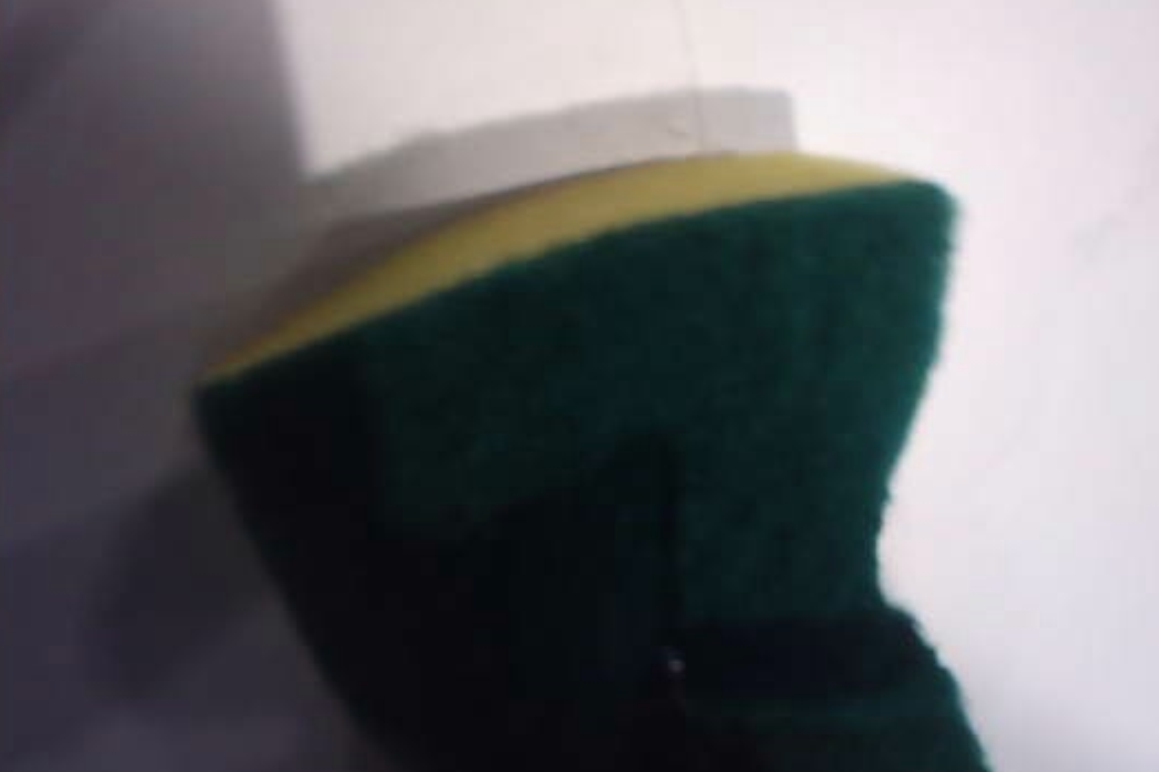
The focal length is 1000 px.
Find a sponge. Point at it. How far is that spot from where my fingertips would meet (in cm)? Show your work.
Where the fingertips would meet: at (606, 697), depth ~ 9.5 cm
Sponge: at (560, 470), depth ~ 8.9 cm
Forward = object depth - fingertip depth = 8.9 - 9.5 = -0.6 cm
Right of the fingertips ~ -0.4 cm
Down from the fingertips ~ -2.2 cm
Straight-line distance = sqrt(forward**2 + right**2 + down**2) = sqrt((-0.6)**2 + (-0.4)**2 + (-2.2)**2) = 2.3 cm
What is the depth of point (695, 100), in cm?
11.1
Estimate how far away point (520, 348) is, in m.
0.087
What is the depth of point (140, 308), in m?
0.084
